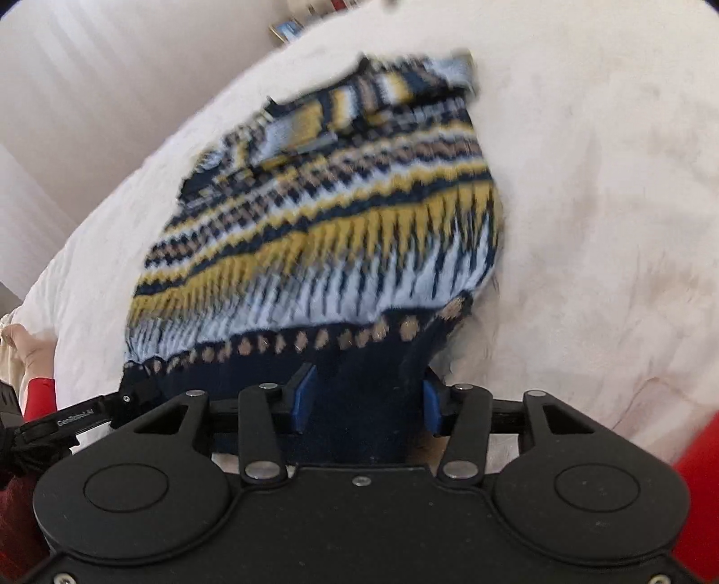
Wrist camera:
How far away from the viewer does the sweater at pixel x=337, y=225 sit? Answer: Somewhere near 221 mm.
Quick one: how much further out is the spot at pixel x=78, y=257 than the spot at pixel x=627, y=134? Answer: It's 379 mm deeper.
what depth is the spot at pixel x=88, y=220 at Answer: It's roughly 630 mm from the lens.
Estimate the distance that separates the spot at pixel x=78, y=257 and the sweater at pixel x=337, y=225. Answer: Straight line: 704 mm.
How far off is the spot at pixel x=525, y=244 from whoever took this picture? Answer: Somewhere near 158 mm.
